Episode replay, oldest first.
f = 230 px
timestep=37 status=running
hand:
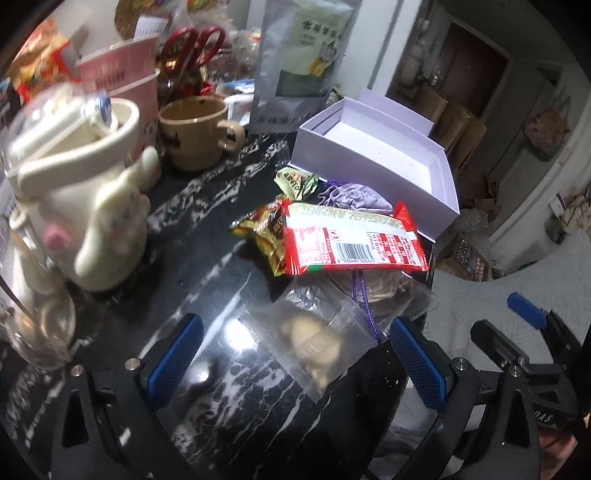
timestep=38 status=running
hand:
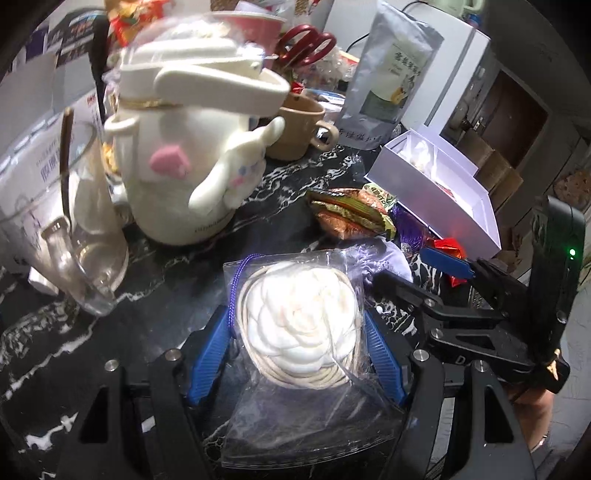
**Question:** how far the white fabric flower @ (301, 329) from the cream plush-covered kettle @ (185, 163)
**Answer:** roughly 0.099 meters

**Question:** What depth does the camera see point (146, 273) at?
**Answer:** roughly 0.150 meters

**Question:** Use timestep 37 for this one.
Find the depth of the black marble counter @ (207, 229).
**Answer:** roughly 0.210 meters

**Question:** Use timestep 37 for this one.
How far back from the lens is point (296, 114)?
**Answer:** roughly 0.319 meters

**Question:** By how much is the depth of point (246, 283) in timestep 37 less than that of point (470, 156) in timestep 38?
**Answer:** 0.388 meters

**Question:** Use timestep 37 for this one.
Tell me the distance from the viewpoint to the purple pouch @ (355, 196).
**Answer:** roughly 0.187 meters

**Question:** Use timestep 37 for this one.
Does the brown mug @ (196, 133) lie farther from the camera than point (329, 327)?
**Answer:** yes

